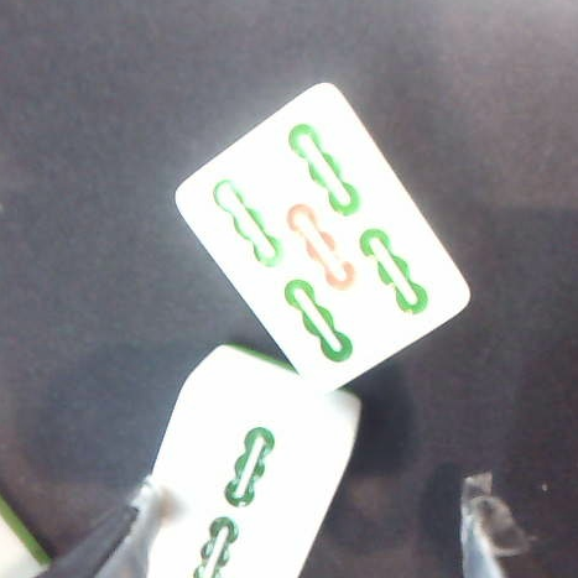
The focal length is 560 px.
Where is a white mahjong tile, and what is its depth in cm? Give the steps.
Location: (300, 209)
Endpoints: (248, 134), (394, 352)
Size in the image = √((394 - 248)² + (352 - 134)²) = 262 px
Real size ≈ 4.4 cm
Depth = focal length · real size / size in the image = 560 · 4.4 / 262 = 9.4 cm
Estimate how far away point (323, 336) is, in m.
0.098
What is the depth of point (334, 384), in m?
0.100
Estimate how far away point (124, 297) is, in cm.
12.1
